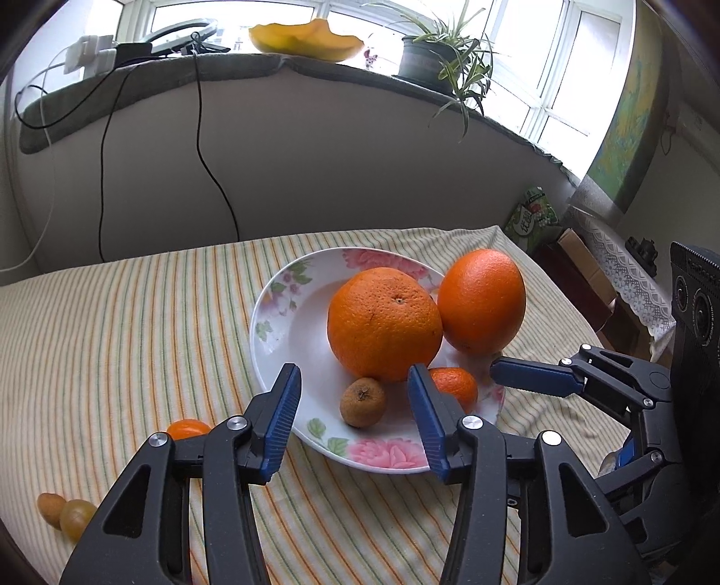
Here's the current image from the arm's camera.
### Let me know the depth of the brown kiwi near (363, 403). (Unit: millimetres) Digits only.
138

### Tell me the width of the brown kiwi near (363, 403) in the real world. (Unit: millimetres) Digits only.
26

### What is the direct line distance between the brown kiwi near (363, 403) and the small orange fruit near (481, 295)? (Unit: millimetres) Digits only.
93

